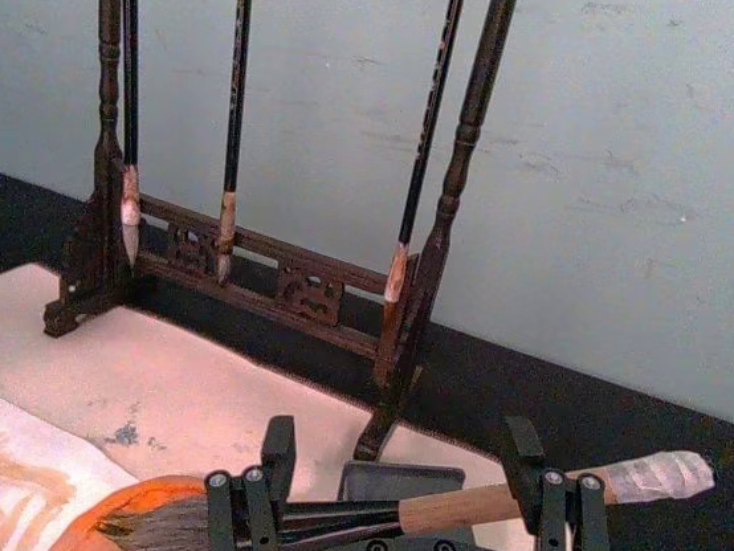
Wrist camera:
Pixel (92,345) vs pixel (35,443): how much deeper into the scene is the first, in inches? 3 inches.
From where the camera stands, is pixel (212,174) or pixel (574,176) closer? Pixel (574,176).
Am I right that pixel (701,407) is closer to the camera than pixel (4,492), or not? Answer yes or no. No.
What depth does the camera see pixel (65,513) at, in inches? 11 inches.
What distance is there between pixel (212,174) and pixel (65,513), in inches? 14 inches.
